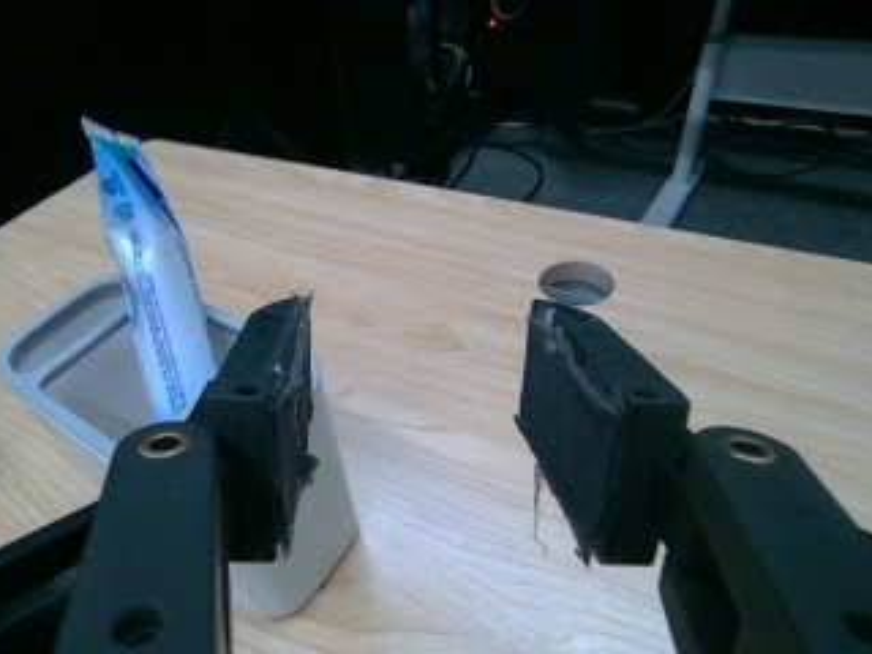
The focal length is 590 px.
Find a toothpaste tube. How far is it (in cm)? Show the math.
Position in the image: (143, 232)
Endpoints: (121, 272), (187, 255)
Size in the image = √((187 − 121)² + (272 − 255)²) = 68 px
Actual size ≈ 2.7 cm
Distance = focal length × actual size / size in the image = 590 × 2.7 / 68 = 23.4 cm
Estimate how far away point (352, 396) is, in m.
0.361
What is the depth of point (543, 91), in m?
1.638
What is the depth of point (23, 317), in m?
0.469
